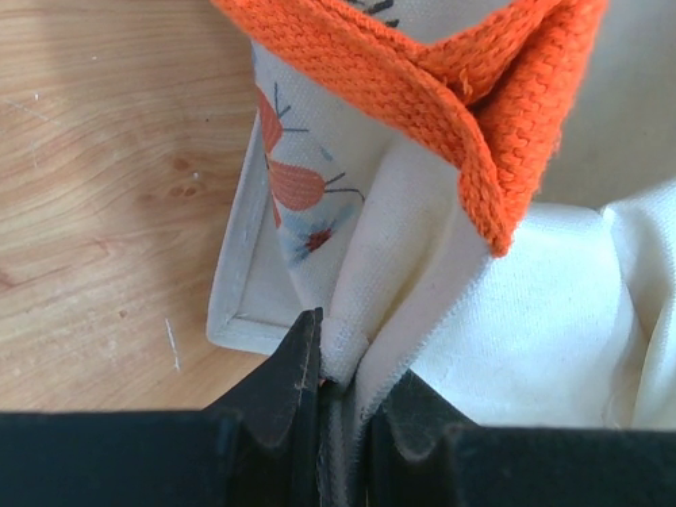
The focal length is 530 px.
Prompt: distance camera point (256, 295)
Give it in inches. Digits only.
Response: 8.6

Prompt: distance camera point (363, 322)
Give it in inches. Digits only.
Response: 3.8

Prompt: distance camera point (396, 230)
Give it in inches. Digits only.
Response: 3.8

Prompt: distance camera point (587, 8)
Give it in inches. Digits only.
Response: 2.7

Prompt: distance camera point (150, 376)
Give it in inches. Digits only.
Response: 8.4

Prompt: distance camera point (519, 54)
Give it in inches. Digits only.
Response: 2.8

